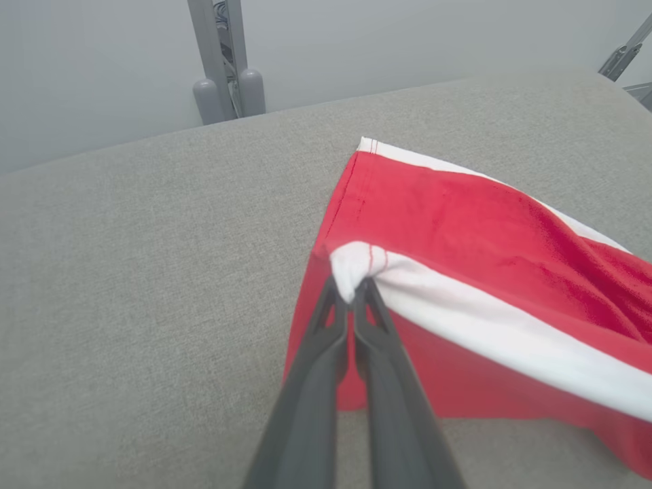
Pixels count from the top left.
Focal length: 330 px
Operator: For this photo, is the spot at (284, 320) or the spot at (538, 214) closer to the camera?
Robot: the spot at (284, 320)
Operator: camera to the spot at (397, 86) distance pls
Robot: approximately 71.5 cm
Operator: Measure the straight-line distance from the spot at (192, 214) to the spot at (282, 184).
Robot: approximately 7.7 cm
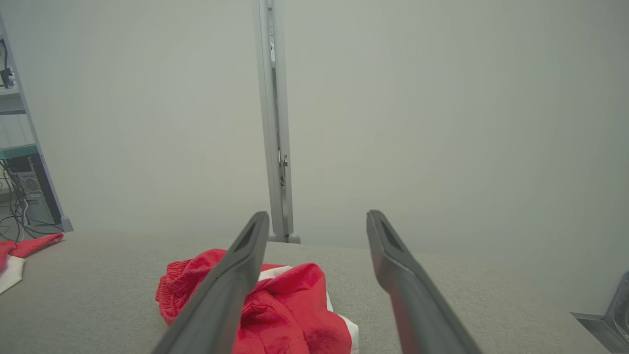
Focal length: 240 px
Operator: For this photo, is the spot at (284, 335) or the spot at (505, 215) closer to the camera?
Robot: the spot at (284, 335)
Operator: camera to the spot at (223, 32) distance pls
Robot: approximately 65.9 cm
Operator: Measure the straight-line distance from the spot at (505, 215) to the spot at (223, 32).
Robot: approximately 91.1 cm
